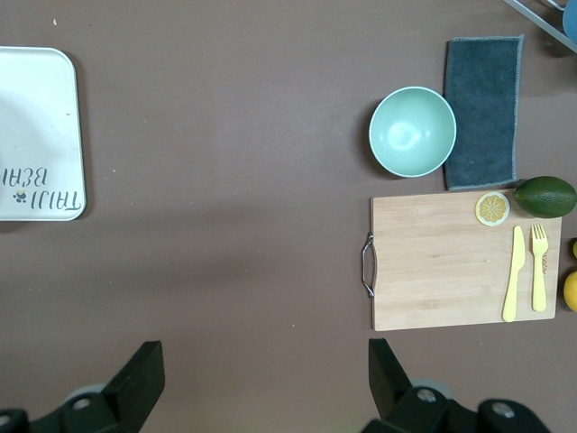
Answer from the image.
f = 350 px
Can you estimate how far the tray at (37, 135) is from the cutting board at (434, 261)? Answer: 681 mm
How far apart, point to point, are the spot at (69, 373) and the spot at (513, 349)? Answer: 800 mm
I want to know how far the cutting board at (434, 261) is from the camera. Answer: 593 mm
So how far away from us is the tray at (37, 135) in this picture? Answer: 550 mm
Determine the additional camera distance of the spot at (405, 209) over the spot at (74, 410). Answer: 478 mm
